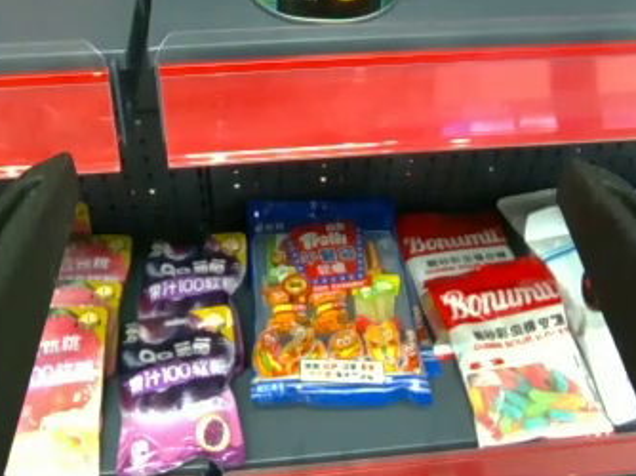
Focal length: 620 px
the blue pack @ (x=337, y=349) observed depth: 577 millimetres.
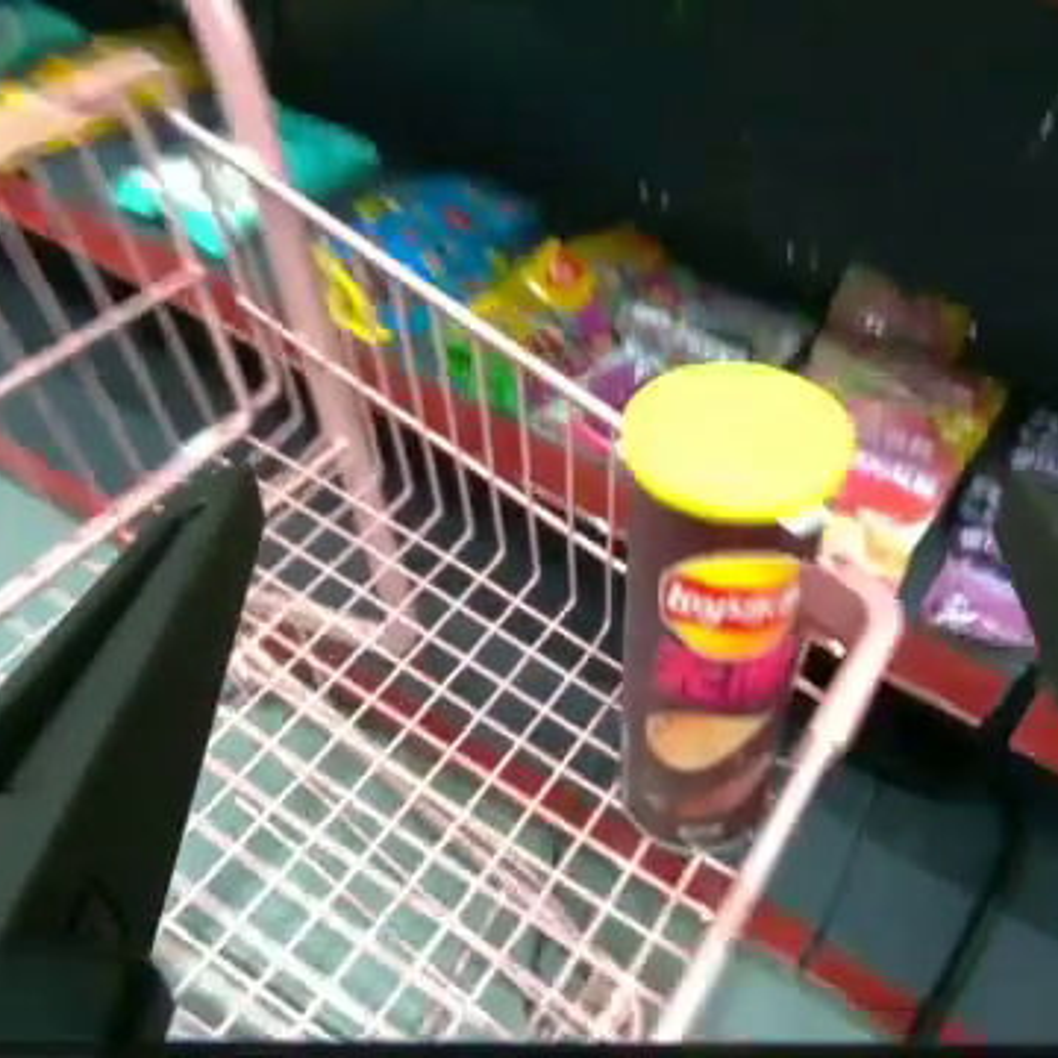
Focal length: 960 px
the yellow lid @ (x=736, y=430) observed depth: 295 millimetres.
